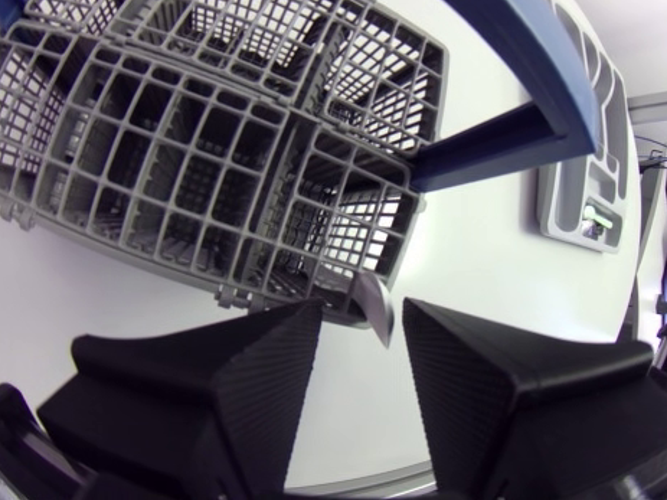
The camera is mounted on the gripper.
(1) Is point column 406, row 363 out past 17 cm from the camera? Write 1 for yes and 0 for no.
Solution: 1
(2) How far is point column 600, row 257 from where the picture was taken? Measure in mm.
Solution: 440 mm
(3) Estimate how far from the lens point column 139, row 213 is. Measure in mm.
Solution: 112 mm
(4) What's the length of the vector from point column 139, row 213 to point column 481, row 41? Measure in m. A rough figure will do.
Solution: 0.39 m
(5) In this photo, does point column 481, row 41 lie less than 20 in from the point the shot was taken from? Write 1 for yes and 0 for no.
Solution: 1
